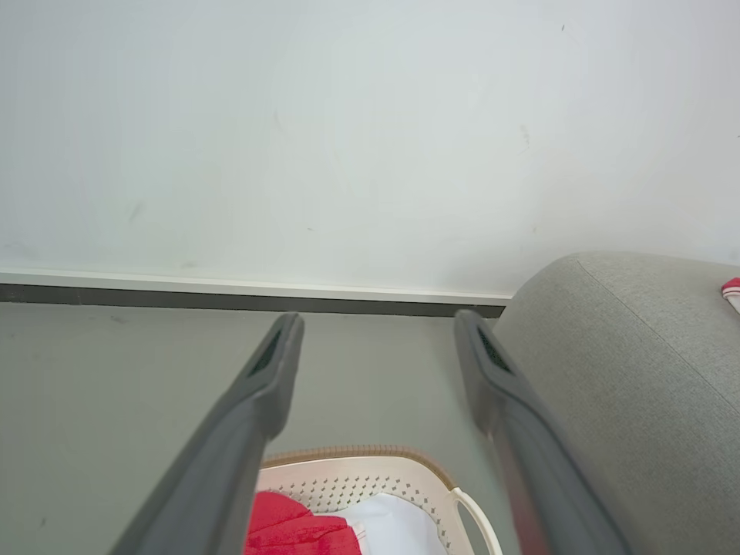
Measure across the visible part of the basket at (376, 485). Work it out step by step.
True size ~ 22.4 cm
Opposite edges: (277, 455), (487, 520)
Size in the image = sqrt((487 - 277)**2 + (520 - 455)**2) = 220 px
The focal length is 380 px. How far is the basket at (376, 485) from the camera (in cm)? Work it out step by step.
Distance = focal length * true size / size in the image = 380 * 22.4 / 220 = 38.7 cm
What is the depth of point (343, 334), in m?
0.785
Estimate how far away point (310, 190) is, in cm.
64.2
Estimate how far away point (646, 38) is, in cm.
60.8
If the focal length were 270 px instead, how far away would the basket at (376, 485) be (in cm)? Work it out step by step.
Distance = focal length * true size / size in the image = 270 * 22.4 / 220 = 27.5 cm
